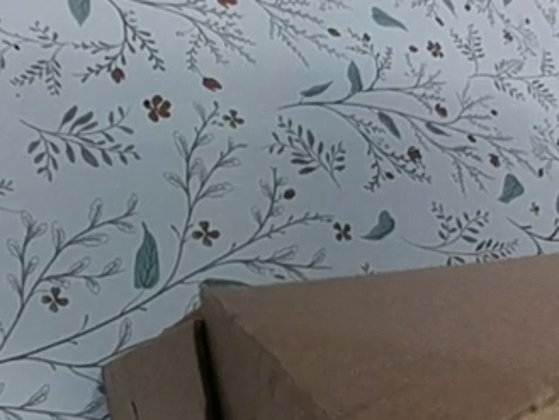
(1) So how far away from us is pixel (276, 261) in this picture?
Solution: 31.7 centimetres from the camera.
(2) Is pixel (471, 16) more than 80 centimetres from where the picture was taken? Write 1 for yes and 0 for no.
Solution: 0
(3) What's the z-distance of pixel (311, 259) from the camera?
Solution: That's 32.6 centimetres.
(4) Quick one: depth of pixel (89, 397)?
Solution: It's 25.2 centimetres away.
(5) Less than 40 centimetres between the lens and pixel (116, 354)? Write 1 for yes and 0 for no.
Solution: 1
